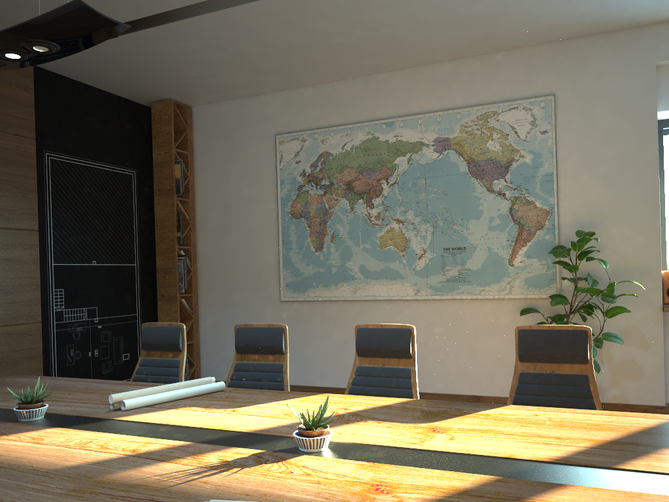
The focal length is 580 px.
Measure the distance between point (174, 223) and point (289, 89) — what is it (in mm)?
2184

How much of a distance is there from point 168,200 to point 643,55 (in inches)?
215

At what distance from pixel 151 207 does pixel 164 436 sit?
5713 millimetres

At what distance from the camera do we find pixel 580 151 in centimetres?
575

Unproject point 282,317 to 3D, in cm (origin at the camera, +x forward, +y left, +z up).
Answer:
(716, 64, -50)

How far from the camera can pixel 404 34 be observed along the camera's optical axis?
218 inches

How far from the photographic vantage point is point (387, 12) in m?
5.05

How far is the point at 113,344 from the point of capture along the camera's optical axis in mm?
6922

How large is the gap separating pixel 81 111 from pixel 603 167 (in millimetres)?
5646

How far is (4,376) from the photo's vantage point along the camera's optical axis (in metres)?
5.53

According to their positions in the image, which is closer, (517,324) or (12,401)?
(12,401)

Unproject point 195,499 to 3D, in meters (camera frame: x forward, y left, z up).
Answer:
(1.67, 0.40, -0.64)

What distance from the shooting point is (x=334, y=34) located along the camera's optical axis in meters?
5.50

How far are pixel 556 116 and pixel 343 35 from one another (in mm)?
2279

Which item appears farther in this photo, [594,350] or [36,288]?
[36,288]

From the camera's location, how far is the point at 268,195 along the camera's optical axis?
284 inches

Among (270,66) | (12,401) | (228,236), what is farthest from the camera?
(228,236)

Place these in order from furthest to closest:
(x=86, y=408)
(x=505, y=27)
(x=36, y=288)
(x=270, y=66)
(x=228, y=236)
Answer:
(x=228, y=236)
(x=270, y=66)
(x=36, y=288)
(x=505, y=27)
(x=86, y=408)

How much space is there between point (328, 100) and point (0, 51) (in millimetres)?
4532

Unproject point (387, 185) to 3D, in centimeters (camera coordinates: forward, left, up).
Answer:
(656, -60, 104)

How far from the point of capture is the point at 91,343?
6.61 meters

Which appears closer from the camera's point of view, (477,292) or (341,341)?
(477,292)

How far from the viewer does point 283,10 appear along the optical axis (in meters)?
4.97
